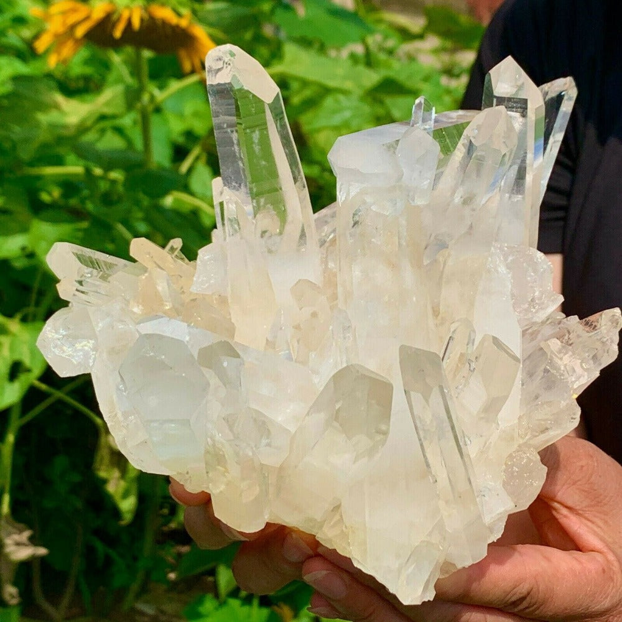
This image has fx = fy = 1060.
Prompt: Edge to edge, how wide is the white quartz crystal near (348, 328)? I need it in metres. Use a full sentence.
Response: Measured across, the white quartz crystal near (348, 328) comes to 0.15m.

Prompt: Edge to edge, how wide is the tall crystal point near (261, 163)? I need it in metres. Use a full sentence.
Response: Measured across, the tall crystal point near (261, 163) comes to 0.02m.

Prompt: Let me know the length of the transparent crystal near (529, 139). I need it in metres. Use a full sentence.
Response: Measured end to end, the transparent crystal near (529, 139) is approximately 0.06m.

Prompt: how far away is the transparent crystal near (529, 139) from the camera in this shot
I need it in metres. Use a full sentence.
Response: Measured from the camera, the transparent crystal near (529, 139) is 0.31m away.

